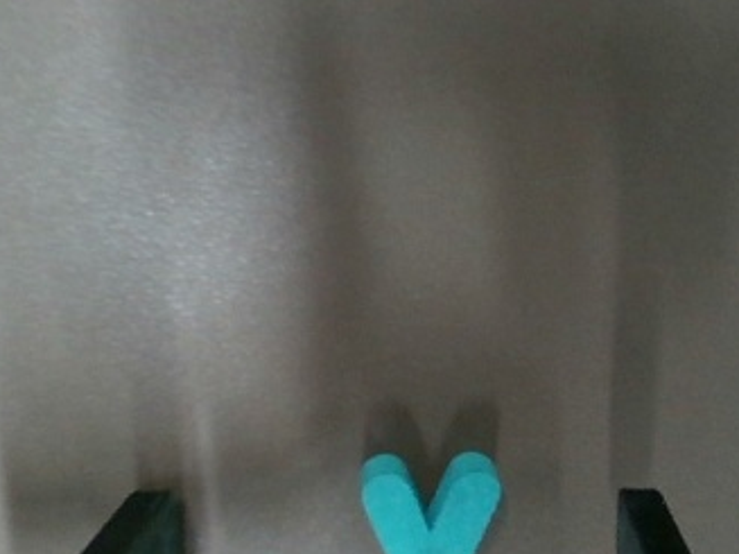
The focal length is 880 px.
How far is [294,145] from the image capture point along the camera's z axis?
146 millimetres

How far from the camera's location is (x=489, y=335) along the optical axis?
152 millimetres

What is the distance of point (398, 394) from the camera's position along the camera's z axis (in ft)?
0.505

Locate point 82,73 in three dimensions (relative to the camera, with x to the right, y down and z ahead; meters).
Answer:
(-0.046, -0.033, 0.145)

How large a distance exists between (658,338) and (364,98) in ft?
0.216

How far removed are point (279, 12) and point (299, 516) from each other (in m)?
0.086

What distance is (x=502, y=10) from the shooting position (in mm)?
141

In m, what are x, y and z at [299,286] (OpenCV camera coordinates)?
(-0.012, 0.001, 0.151)

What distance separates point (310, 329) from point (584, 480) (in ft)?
0.182

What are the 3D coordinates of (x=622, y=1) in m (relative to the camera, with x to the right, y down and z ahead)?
(0.042, -0.046, 0.140)

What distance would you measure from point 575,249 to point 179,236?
0.219 feet

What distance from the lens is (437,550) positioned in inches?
6.01

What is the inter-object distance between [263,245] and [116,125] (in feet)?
0.101

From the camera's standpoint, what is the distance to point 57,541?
0.160m

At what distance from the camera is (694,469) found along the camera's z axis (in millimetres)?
156

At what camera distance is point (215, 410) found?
155 millimetres

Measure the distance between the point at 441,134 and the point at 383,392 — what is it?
0.149 ft

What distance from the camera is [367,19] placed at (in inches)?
5.59
